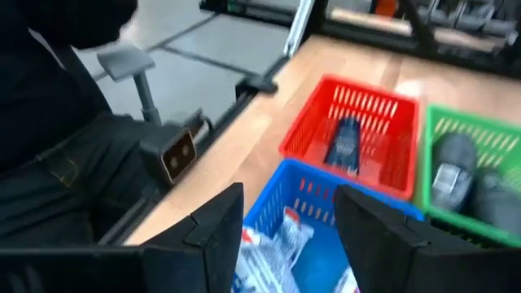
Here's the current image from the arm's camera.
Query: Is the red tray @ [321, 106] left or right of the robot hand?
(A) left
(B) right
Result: (B)
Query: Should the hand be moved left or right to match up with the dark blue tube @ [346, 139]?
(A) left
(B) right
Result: (B)
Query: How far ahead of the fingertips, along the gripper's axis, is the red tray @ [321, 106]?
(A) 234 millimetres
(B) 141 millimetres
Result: (A)
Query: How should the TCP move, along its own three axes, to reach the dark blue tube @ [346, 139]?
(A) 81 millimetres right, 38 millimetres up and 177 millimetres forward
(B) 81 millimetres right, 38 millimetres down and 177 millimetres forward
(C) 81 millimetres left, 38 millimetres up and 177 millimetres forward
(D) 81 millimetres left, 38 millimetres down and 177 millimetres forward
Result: (B)
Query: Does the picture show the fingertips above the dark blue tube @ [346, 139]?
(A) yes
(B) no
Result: (B)
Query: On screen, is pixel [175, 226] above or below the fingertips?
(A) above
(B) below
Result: (B)
